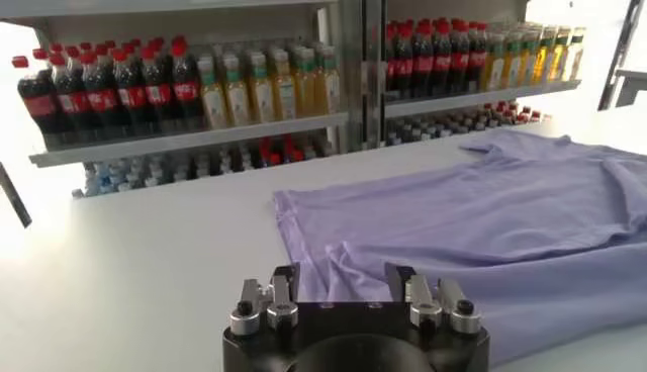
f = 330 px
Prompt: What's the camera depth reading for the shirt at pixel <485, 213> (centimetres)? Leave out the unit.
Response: 38.3

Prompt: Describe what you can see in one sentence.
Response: A purple garment lies on a white table in front of my black gripper, with shelves of bottled drinks in the background.

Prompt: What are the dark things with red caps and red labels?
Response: Bottles of cola

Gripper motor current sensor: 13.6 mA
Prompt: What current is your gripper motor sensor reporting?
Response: The gripper motor current sensor reads 13.6 mA.

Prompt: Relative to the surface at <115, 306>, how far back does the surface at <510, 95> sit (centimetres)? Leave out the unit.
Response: 95.2

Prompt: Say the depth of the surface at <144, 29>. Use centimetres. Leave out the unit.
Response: 111.0

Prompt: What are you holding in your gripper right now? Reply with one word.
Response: Nothing

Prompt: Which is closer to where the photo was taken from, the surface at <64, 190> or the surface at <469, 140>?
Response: surface at <469, 140>

